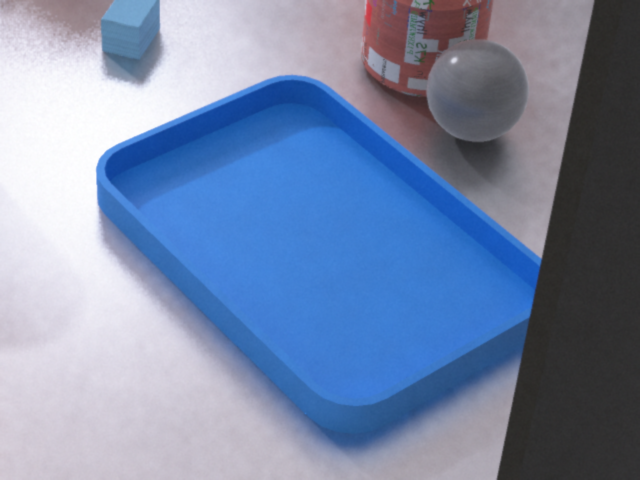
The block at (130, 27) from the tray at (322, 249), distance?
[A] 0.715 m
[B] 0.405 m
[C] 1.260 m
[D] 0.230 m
D
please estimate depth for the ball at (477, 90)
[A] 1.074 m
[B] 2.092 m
A
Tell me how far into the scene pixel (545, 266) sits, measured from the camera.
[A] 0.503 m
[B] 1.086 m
A
